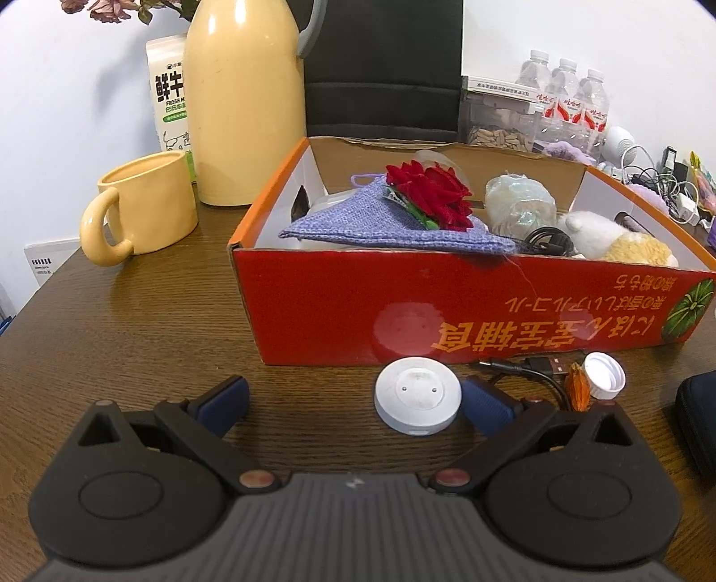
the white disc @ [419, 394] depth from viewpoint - 144 millimeters
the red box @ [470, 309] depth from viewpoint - 142 millimeters
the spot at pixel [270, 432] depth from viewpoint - 141 millimeters
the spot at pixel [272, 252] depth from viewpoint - 124 millimeters
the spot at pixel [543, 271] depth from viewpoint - 128 millimeters
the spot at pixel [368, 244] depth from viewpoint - 129 millimeters
